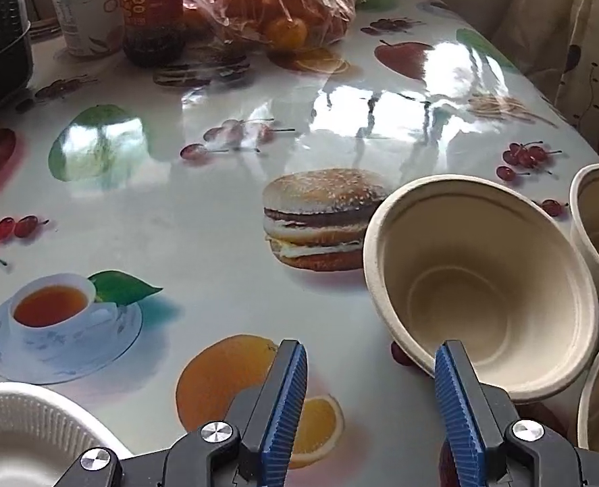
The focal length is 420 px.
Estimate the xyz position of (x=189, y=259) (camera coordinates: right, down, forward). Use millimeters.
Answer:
(-64, 9, 234)

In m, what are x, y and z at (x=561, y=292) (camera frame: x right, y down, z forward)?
(0.144, 0.028, 0.196)

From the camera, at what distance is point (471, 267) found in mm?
235

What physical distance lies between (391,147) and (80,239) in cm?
23.2

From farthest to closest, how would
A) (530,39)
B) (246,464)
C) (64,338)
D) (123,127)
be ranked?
1. (530,39)
2. (123,127)
3. (64,338)
4. (246,464)

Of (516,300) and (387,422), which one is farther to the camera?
(516,300)

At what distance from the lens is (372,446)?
7.05 inches

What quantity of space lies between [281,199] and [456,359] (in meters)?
0.184

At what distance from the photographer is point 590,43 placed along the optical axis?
15.94 inches

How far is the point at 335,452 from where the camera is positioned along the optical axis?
177mm

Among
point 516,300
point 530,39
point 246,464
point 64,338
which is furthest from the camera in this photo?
point 530,39

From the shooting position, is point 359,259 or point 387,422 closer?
point 387,422

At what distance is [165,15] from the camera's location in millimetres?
325

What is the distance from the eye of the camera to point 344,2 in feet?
1.284

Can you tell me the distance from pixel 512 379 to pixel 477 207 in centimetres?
10.1

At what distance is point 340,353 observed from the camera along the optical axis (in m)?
0.208

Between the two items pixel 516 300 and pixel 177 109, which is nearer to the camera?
pixel 516 300

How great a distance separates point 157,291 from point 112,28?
11.66 inches

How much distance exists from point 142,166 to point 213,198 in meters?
0.063

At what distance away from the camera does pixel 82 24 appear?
1.090ft

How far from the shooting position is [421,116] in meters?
0.338

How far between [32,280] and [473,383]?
242 millimetres

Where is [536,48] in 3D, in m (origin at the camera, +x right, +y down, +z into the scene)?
(0.409, -0.354, 0.593)
